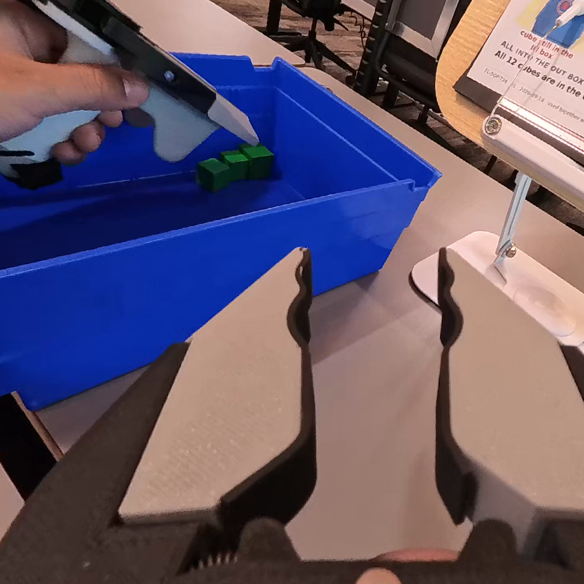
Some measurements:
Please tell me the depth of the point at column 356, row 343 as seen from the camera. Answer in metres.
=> Roughly 0.32 m
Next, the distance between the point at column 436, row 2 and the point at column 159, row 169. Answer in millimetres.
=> Roughly 591 mm
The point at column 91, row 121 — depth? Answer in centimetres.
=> Roughly 31 cm
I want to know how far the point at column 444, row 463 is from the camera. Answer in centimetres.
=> Roughly 7 cm
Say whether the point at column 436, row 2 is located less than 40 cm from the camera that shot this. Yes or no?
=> No
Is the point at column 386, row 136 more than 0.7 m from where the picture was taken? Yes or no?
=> No
